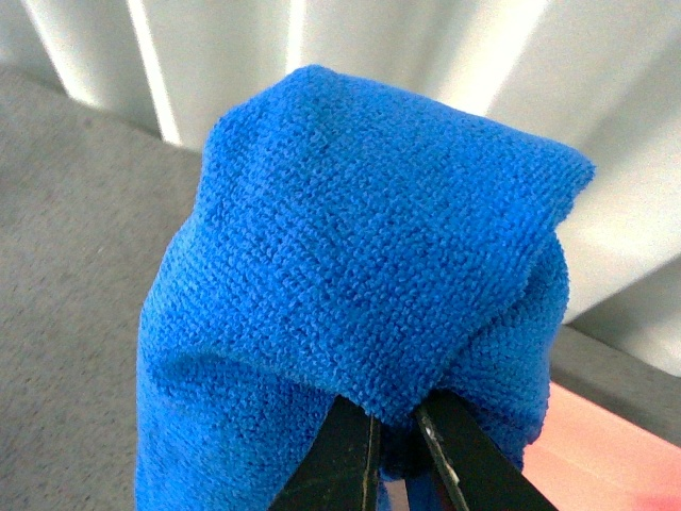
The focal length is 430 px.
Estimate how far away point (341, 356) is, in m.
0.08
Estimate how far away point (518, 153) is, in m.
0.09
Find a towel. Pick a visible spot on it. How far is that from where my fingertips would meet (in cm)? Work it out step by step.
Where the fingertips would meet: pixel (374, 356), depth: about 10.0 cm
Towel: pixel (362, 267), depth: about 7.7 cm
Ahead = object depth - fingertip depth = 7.7 - 10.0 = -2.3 cm
Right of the fingertips: about -0.4 cm
Down from the fingertips: about -2.1 cm
Straight-line distance = sqrt(ahead^2 + right^2 + down^2) = sqrt((-2.3)^2 + (-0.4)^2 + (-2.1)^2) = 3.1 cm
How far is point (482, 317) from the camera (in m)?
0.08
